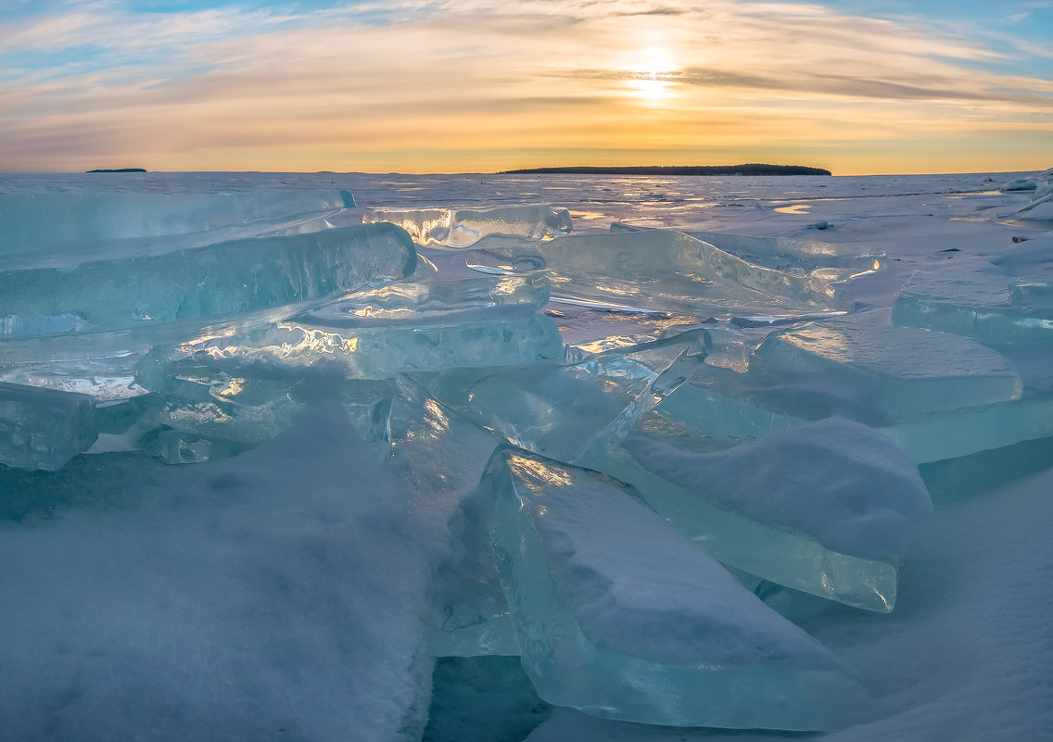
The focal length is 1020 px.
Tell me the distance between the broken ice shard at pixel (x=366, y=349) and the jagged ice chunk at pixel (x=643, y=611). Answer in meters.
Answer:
1.2 m
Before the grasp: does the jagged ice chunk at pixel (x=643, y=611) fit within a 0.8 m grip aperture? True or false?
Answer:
True
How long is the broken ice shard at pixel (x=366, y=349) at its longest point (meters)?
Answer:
1.0 m
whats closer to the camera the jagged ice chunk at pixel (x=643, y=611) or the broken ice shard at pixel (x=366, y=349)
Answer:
The jagged ice chunk
